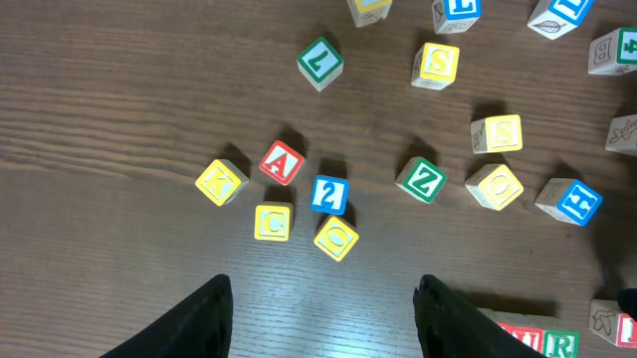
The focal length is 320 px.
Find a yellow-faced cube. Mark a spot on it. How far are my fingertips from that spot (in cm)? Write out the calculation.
Where the fingertips would meet: at (317, 293), depth ≈ 9.5 cm
Yellow-faced cube: at (336, 235), depth ≈ 27.9 cm
Ahead = object depth − fingertip depth = 27.9 − 9.5 = 18.4 cm
Right of the fingertips ≈ 1.5 cm
Down from the fingertips ≈ 1.4 cm
Distance = √(ahead² + right² + down²) = √(18.4² + 1.5² + 1.4²) = 18.5 cm
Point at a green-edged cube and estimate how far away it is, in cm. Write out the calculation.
Location: (421, 180)
Edge pixels: (411, 195), (431, 164)
Apparent size = √((431 − 411)² + (195 − 164)²) = 37 px
Actual size ≈ 3.1 cm
Distance from the camera = focal length × actual size ÷ apparent size = 320 × 3.1 ÷ 37 = 26.8 cm
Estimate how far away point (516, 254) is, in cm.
30.7
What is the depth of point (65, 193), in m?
0.313
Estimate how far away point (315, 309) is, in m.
0.313
